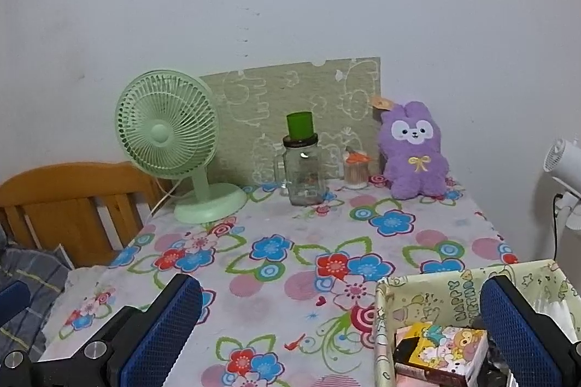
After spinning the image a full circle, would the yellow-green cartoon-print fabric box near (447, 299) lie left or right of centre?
Right.

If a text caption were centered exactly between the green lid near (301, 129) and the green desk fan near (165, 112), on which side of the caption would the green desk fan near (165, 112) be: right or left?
Left.

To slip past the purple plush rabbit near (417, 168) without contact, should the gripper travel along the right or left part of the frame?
Left.

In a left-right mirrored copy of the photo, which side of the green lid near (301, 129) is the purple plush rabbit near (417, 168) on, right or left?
Left.

